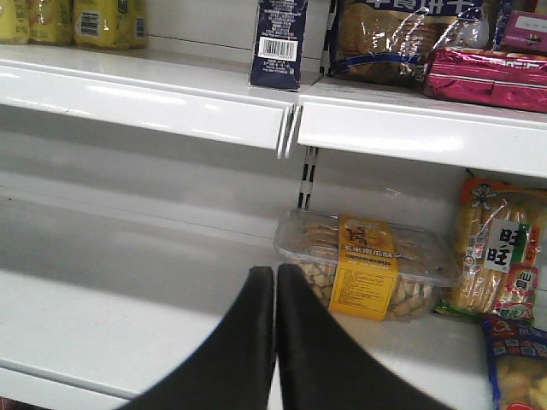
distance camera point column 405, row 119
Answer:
roughly 269 millimetres
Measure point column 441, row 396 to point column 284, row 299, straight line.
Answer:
roughly 452 millimetres
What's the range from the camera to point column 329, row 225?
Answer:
roughly 620 millimetres
